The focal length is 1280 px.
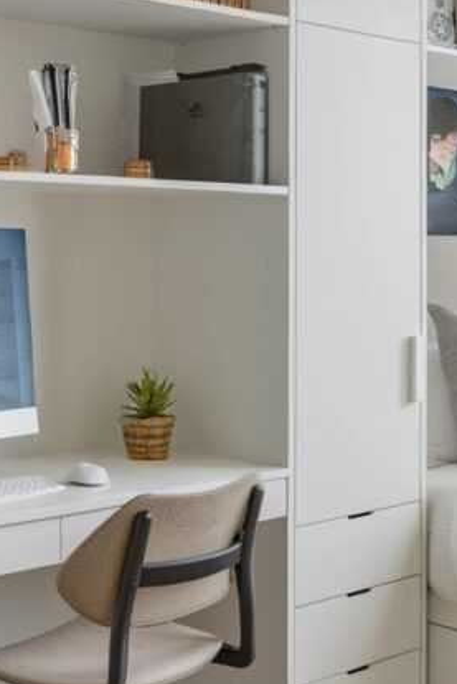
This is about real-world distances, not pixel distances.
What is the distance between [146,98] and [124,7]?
1.26ft

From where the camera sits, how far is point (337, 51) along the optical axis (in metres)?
3.13

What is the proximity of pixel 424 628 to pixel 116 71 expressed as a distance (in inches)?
66.1

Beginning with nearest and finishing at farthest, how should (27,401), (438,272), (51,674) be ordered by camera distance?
(51,674) → (27,401) → (438,272)

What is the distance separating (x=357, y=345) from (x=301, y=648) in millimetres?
753

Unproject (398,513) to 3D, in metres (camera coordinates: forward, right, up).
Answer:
(3.35, 0.44, -0.45)

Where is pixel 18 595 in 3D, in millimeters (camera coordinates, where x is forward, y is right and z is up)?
(3230, -515, -624)

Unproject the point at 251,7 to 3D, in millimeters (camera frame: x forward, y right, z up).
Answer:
(3092, 56, 823)

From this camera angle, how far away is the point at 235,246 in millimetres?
3191

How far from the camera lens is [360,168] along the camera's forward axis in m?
3.22

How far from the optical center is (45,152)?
2.77m

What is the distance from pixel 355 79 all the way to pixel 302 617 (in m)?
1.34

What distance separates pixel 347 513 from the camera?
322 centimetres

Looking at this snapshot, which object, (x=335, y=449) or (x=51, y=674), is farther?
(x=335, y=449)

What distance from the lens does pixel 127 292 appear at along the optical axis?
3375 millimetres

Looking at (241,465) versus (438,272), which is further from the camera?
(438,272)

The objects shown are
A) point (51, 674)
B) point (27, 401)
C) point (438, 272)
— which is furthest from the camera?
point (438, 272)

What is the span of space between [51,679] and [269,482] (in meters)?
0.85

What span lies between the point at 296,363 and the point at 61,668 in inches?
39.0

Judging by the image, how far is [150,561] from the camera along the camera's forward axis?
232 cm

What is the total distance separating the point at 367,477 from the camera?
3.27 meters

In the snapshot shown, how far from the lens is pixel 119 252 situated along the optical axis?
11.0 feet

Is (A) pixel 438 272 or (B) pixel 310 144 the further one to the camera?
(A) pixel 438 272
